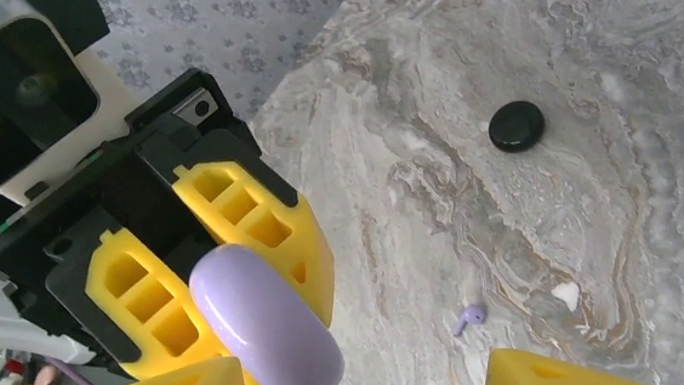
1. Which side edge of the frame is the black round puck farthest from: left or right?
left
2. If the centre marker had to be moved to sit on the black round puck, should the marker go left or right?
right
